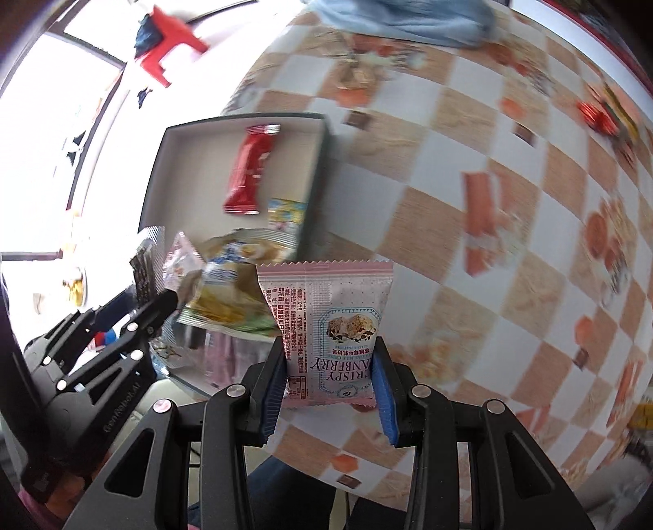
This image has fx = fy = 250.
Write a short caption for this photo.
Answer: Gripper holding a pink snack packet
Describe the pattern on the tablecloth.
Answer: It has a checked pattern of tan and white squares with food pictures printed on it.
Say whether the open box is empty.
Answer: No, it holds several packets.
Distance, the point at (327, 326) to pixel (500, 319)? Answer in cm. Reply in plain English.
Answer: Straight line: 18.9 centimetres.
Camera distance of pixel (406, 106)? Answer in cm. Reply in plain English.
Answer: The camera is 19.9 centimetres from pixel (406, 106).
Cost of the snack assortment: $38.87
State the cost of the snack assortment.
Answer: The snack assortment costs $38.87.
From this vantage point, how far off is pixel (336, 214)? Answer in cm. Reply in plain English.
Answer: That's 22.1 centimetres.
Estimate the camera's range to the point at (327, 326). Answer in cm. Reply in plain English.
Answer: Close to 9.4 centimetres.
